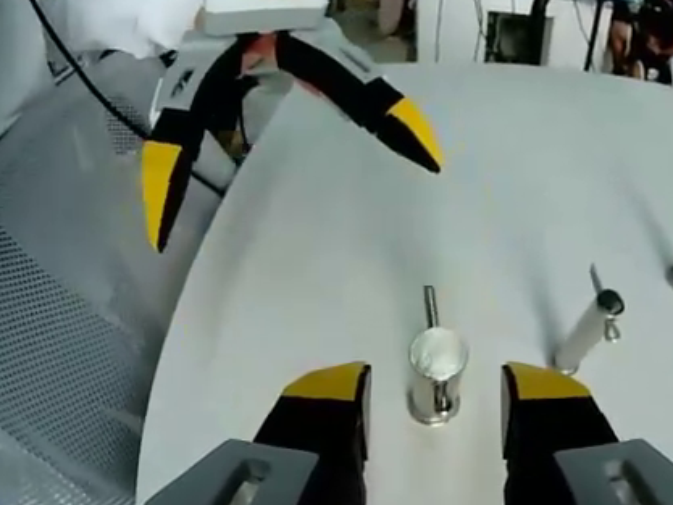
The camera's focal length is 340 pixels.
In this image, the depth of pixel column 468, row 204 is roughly 9.4 inches.
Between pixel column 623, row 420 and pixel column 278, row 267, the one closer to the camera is pixel column 623, row 420.
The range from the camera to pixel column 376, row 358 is 6.9 inches.
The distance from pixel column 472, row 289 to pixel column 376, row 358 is 2.8 inches.
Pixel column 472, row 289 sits 7.5 inches from the camera.
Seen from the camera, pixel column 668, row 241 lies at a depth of 6.7 inches.
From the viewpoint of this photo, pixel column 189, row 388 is 7.1 inches away.
